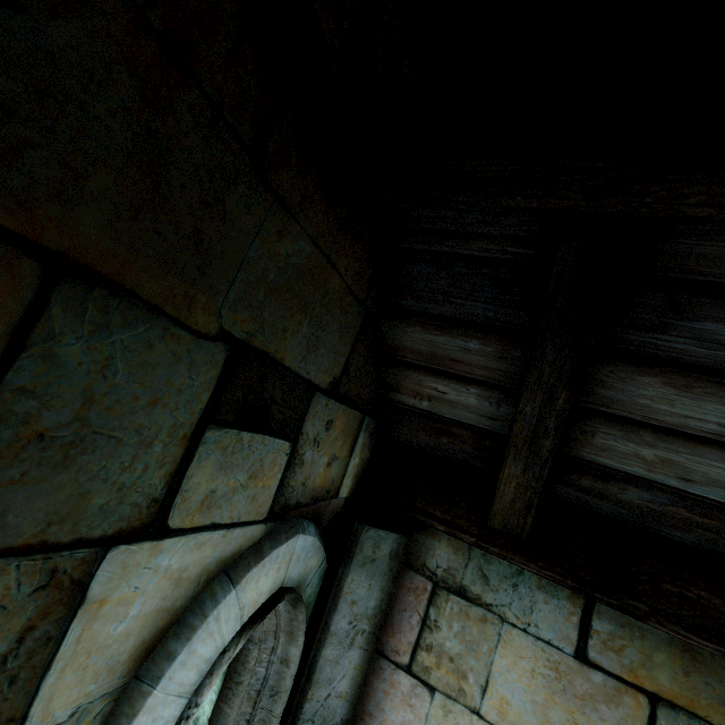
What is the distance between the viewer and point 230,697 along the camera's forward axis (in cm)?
173

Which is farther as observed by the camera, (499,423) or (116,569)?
(499,423)

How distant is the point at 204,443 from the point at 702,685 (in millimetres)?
2193

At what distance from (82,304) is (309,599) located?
5.63 feet

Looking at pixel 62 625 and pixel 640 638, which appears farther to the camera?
pixel 640 638

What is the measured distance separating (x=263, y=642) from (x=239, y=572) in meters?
0.82

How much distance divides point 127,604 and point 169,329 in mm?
700

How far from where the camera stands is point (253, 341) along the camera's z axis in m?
1.08

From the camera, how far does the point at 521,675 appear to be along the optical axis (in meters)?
1.69

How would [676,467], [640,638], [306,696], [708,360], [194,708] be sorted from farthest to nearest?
1. [306,696]
2. [640,638]
3. [676,467]
4. [708,360]
5. [194,708]

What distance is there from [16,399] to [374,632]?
6.30 feet

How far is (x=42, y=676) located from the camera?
2.50 ft

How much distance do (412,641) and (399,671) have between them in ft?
0.52

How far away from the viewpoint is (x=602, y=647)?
1.63m

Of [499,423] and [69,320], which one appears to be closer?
[69,320]

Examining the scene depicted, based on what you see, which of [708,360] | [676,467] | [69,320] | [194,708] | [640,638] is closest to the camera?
[69,320]

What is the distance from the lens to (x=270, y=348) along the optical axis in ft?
3.77

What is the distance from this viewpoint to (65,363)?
0.66m

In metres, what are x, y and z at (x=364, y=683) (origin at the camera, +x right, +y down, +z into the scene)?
(0.01, 1.61, 1.82)

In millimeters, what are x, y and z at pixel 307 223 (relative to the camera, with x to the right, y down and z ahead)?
(-177, -446, 1166)

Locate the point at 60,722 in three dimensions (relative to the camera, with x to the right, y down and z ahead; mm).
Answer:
(-684, 815, 822)

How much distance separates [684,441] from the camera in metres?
1.37

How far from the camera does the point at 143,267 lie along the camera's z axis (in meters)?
0.74
